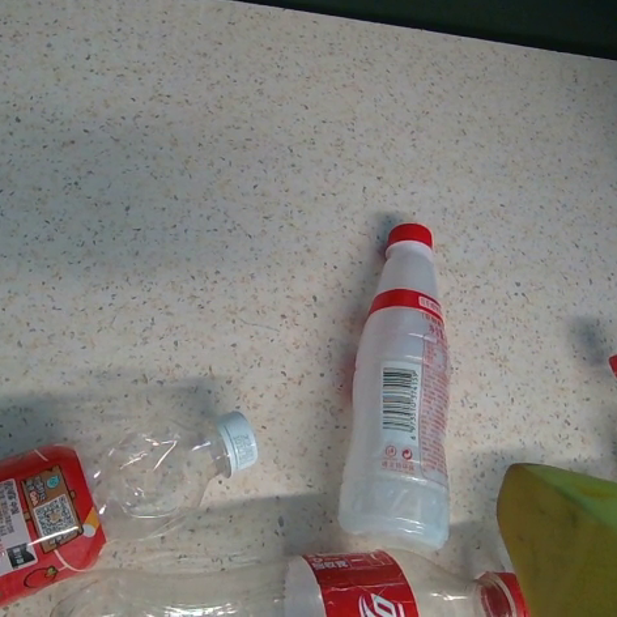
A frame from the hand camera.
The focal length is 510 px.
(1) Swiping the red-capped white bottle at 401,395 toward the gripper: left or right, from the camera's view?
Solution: left
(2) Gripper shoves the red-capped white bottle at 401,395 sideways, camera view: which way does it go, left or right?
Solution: right
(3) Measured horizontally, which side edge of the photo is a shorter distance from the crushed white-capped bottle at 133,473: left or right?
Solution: left
